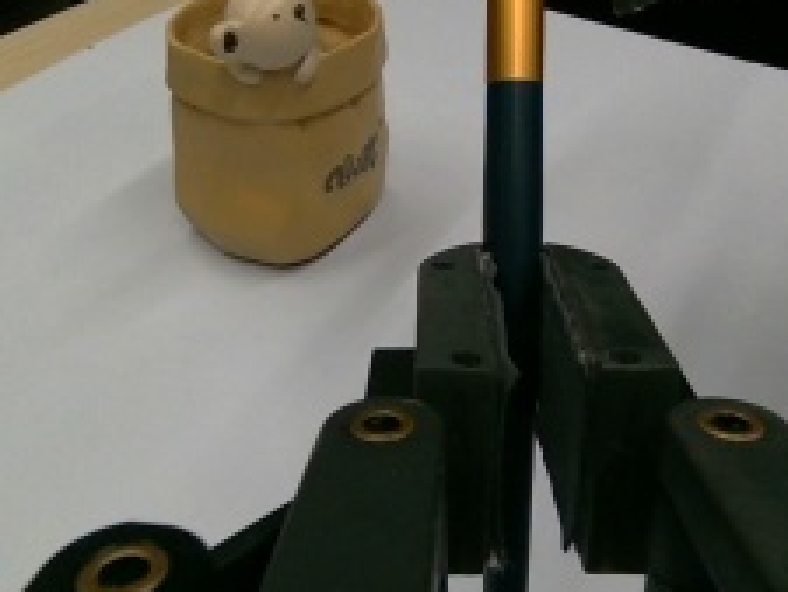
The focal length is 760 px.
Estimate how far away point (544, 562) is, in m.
0.206
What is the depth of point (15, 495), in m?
0.210
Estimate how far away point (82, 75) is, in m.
0.375
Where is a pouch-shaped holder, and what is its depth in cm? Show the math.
Pixel: (278, 141)
Endpoints: (175, 125), (385, 117)
Span in the image = √((385 - 175)² + (125 - 117)²) = 210 px
Physical span ≈ 7.3 cm
Distance = focal length · physical span / span in the image = 760 · 7.3 / 210 = 26.4 cm
